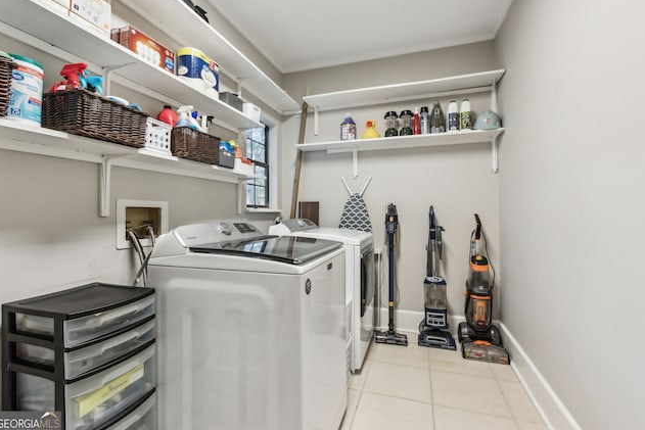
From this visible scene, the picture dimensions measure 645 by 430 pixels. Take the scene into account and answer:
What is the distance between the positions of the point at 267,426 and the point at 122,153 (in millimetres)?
1337

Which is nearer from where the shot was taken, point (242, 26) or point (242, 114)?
point (242, 114)

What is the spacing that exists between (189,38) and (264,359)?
6.46 ft

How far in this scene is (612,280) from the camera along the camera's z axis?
1127 mm

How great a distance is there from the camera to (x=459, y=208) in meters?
2.86

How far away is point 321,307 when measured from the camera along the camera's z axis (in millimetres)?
1325

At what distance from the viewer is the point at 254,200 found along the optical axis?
120 inches

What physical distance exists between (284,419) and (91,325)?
0.78 metres

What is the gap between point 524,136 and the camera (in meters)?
2.03

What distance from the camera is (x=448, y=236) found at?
114 inches

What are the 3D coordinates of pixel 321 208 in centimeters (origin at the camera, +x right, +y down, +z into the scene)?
(-1, -7, 329)

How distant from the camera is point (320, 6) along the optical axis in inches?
92.1

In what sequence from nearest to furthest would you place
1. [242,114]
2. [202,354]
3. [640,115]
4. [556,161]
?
[640,115] → [202,354] → [556,161] → [242,114]

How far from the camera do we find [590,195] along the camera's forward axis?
1273 mm

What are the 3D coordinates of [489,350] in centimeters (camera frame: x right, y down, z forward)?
(136, 111, 240)

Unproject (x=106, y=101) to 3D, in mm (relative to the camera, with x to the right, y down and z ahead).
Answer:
(-816, -429, 1118)

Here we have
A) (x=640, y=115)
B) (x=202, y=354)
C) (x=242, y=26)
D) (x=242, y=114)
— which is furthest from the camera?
(x=242, y=26)

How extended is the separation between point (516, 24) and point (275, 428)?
2.92m

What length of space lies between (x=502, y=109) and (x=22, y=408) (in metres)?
3.43

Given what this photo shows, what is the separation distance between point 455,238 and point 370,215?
2.81ft

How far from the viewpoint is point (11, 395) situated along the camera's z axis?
1.04 meters

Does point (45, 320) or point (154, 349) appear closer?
point (45, 320)

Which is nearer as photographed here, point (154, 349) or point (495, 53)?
point (154, 349)
